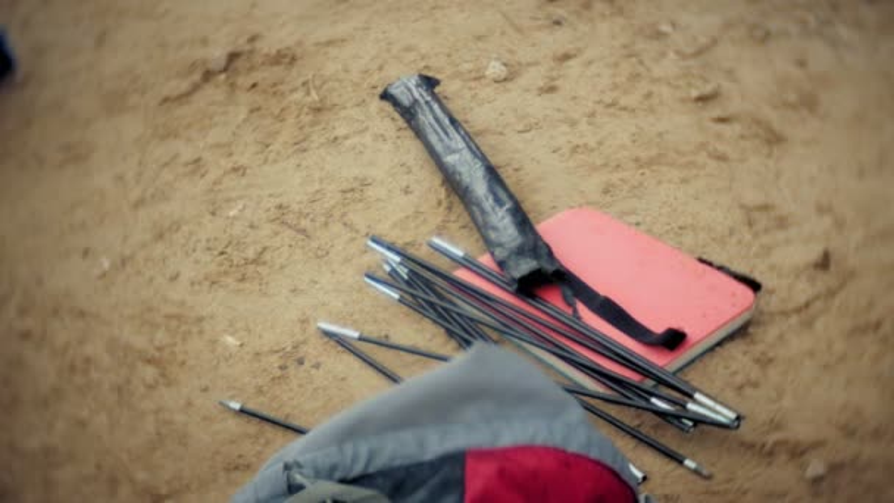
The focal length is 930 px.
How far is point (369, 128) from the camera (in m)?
1.159
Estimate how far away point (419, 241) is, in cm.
102.1
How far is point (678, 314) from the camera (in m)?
0.890
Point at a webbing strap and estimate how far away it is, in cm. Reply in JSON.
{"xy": [616, 314], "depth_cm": 88.6}
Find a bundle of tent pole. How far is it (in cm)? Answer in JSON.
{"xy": [530, 339], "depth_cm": 89.0}
